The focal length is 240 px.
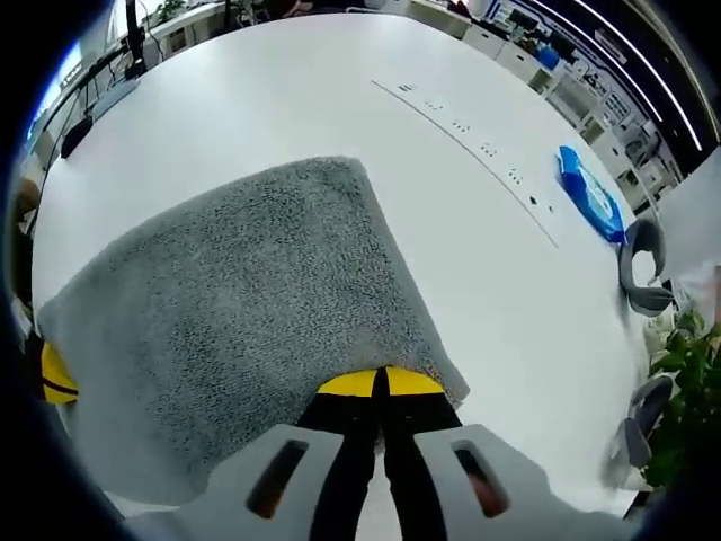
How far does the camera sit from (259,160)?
0.154m

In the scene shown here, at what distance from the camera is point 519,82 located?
1.440 feet

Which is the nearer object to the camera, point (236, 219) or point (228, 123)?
point (236, 219)

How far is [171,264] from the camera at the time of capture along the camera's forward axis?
10.5 cm

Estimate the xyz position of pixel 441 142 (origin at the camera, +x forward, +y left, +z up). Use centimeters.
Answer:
(20.5, -6.6, 11.8)

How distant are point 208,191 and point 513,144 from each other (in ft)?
1.101

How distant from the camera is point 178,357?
0.296 feet

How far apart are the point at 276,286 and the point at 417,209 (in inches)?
4.31

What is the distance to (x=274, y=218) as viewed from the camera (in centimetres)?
12.8

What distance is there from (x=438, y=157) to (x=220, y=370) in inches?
8.95

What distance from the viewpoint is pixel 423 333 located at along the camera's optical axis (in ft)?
0.401

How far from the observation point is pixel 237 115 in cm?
16.8

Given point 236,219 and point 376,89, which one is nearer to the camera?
point 236,219

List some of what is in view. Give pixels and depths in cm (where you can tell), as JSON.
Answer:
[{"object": "grey tape dispenser", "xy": [640, 255]}, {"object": "blue packet", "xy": [588, 194]}, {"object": "green plant", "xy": [687, 395]}, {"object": "towel", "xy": [248, 315], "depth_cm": 10.8}]

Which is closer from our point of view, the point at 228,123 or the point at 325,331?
the point at 325,331

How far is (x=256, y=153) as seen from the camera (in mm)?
156

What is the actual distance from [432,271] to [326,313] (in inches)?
2.93

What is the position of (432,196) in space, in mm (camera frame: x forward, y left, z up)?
(175, -45, 51)
